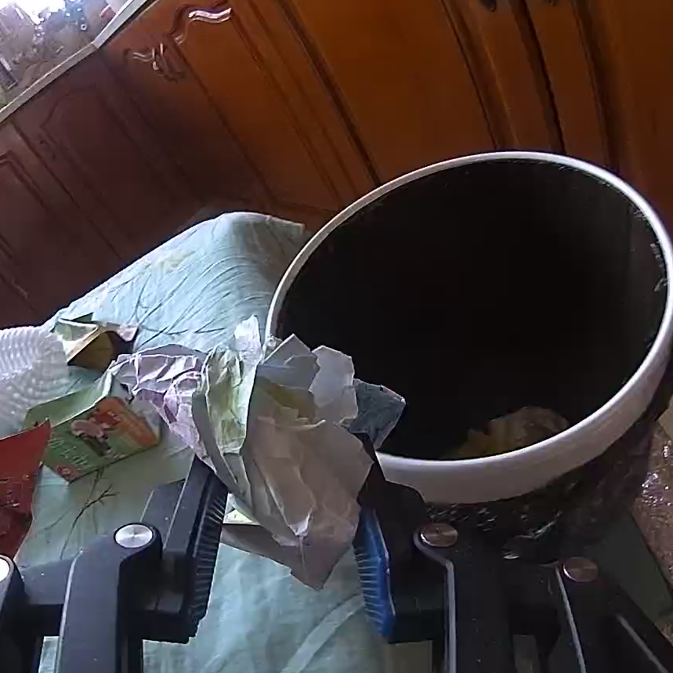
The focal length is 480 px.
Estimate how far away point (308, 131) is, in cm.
85.5
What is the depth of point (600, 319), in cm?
24.7
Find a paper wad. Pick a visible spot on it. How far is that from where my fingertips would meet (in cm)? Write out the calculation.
Where the fingertips would meet: at (284, 453), depth ~ 12.9 cm
Paper wad: at (259, 417), depth ~ 10.4 cm
Forward = object depth - fingertip depth = 10.4 - 12.9 = -2.5 cm
Right of the fingertips ~ -0.6 cm
Down from the fingertips ~ -1.5 cm
Straight-line distance = sqrt(forward**2 + right**2 + down**2) = sqrt((-2.5)**2 + (-0.6)**2 + (-1.5)**2) = 3.0 cm
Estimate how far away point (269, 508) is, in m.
0.10
